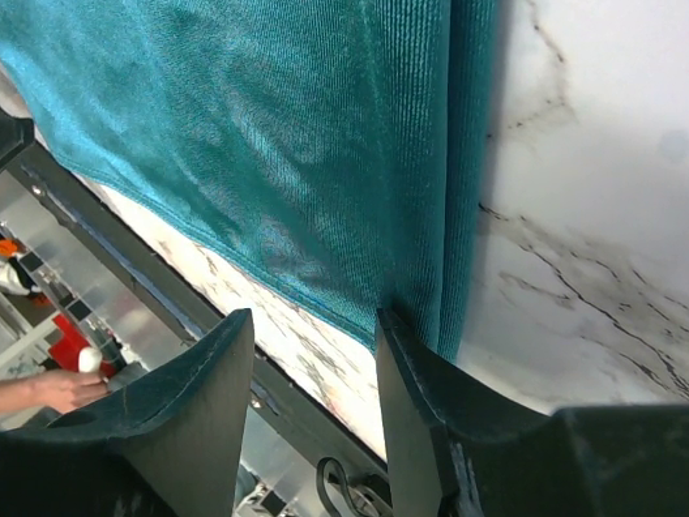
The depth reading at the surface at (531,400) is thirteen centimetres.
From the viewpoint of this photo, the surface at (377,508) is thirty-two centimetres away.
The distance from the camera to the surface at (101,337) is eighty-nine centimetres.
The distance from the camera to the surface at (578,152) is eight centimetres.
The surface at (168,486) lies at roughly seven centimetres from the camera.
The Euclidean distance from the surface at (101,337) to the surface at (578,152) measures ninety-five centimetres.
